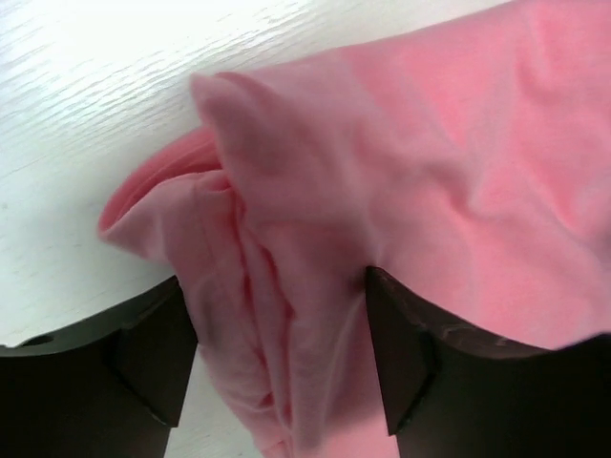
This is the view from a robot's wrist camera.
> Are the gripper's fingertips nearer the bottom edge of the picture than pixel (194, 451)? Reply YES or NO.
NO.
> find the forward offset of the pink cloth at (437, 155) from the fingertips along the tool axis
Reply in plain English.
2.6 centimeters.
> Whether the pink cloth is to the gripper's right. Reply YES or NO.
YES.
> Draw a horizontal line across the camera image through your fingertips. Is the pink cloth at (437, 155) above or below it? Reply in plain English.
The pink cloth at (437, 155) appears above the fingertips in the camera image.
